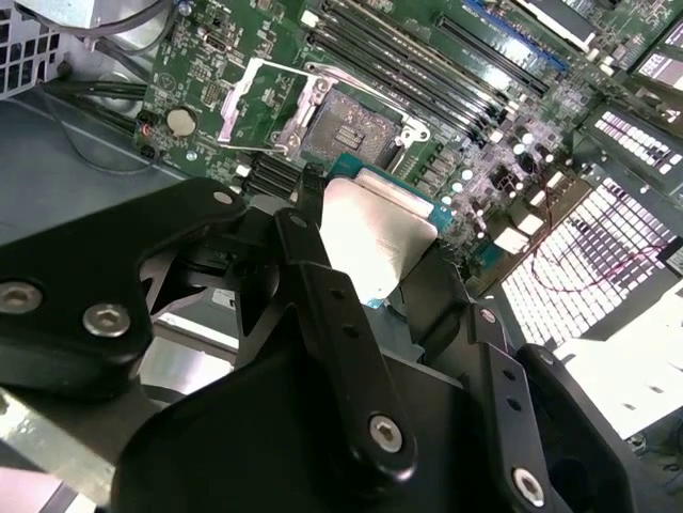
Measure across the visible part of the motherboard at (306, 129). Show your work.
Physical size ≈ 31.6 cm
Opposite edges: (138, 129), (575, 129)
Size in pixels = 575 - 138 = 437 px
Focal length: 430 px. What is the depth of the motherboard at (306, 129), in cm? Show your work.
Depth = focal length · physical size / size in pixels = 430 · 31.6 / 437 = 31.1 cm
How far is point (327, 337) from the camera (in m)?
0.07
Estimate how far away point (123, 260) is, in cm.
7.2
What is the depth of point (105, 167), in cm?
29.1
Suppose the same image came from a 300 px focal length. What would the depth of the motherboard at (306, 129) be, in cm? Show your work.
Depth = focal length · physical size / size in pixels = 300 · 31.6 / 437 = 21.7 cm
